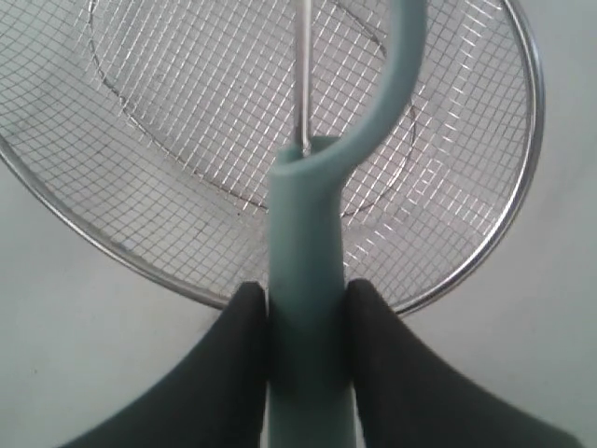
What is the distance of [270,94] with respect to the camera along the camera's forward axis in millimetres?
272

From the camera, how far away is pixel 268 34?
0.27 metres

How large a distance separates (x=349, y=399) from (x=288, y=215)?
0.04 metres

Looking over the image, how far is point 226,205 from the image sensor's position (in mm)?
283

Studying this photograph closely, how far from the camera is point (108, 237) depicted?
0.23 m

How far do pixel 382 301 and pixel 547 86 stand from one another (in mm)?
207

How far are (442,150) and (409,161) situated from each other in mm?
19

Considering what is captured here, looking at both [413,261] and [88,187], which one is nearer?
[413,261]

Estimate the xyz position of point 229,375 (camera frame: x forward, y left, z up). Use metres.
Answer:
(0.085, 0.013, -0.031)

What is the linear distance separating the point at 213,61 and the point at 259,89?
1.31 inches

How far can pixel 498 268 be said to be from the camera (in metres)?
0.26

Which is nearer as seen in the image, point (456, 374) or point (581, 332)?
point (456, 374)

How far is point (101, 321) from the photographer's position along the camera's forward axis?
0.31 metres

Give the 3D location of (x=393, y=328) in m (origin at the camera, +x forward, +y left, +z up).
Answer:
(0.088, -0.018, -0.024)

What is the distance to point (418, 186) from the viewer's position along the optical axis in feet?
0.87

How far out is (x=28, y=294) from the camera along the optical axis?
1.025ft

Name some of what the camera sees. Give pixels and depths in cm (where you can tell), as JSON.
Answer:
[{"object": "basket", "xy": [448, 272]}, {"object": "peeler", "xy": [308, 279], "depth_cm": 10.2}]

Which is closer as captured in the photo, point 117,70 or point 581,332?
point 581,332
